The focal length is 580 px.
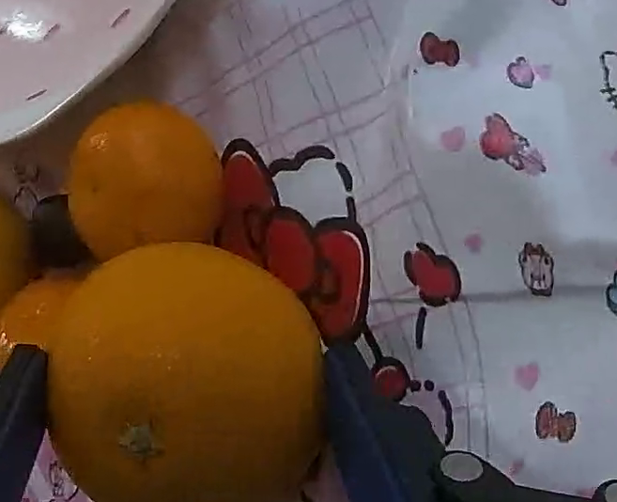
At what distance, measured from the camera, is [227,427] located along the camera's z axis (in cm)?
9.9

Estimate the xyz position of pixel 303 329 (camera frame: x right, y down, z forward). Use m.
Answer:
(-0.001, 0.015, 0.113)

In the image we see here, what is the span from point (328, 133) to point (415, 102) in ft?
0.076

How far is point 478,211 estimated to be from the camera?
0.379ft

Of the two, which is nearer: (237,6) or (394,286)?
(394,286)

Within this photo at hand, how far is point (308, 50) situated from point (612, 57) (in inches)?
2.86

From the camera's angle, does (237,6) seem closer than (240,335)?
No

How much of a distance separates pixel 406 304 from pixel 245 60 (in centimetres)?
7.5

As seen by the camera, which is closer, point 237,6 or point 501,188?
point 501,188

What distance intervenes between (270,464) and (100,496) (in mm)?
34

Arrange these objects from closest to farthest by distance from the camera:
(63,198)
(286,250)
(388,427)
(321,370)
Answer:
(388,427)
(321,370)
(286,250)
(63,198)

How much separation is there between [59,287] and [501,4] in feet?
0.434

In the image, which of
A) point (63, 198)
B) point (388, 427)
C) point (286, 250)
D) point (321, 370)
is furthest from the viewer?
point (63, 198)

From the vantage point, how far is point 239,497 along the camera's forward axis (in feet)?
0.337

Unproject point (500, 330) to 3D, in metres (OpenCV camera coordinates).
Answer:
(0.039, 0.016, 0.112)

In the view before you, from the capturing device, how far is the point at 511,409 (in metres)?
0.108

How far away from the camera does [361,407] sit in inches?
3.82

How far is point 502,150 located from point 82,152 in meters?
0.100

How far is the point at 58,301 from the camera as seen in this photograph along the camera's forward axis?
0.467 feet

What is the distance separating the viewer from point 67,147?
17.4 cm

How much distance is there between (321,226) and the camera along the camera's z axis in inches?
5.36

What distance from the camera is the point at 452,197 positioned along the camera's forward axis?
0.118m

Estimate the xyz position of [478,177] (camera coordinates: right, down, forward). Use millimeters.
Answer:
(35, -14, 115)
